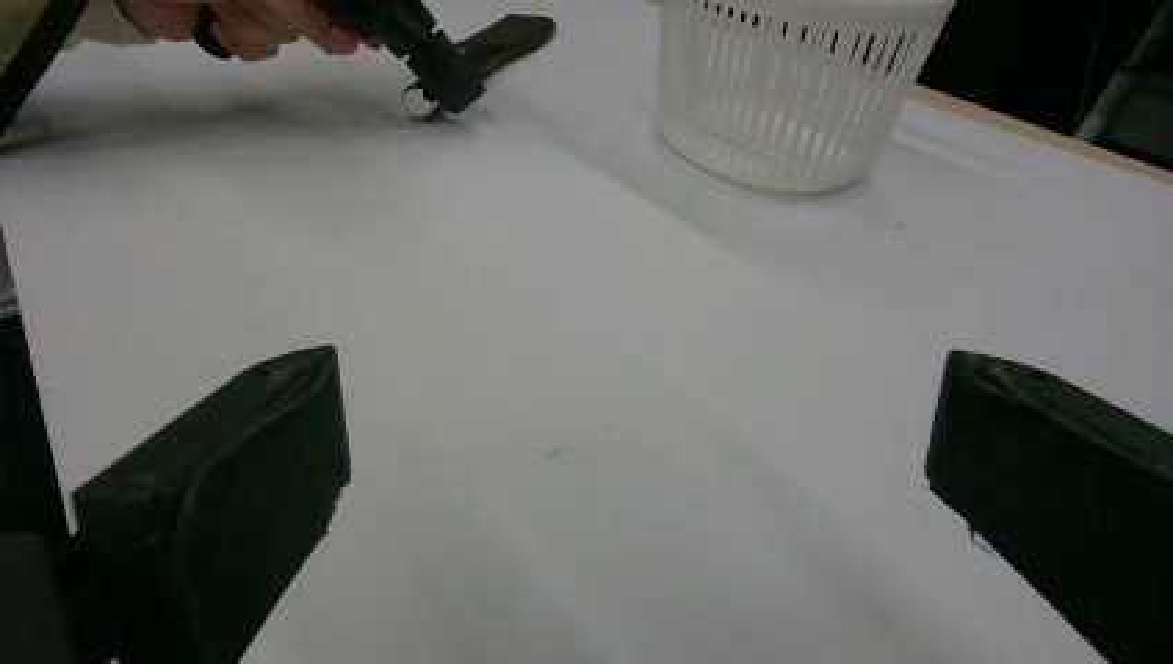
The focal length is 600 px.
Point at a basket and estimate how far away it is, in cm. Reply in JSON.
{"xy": [787, 73], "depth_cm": 27.2}
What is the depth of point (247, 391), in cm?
7.2
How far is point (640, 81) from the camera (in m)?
0.426
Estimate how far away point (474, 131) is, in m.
0.356
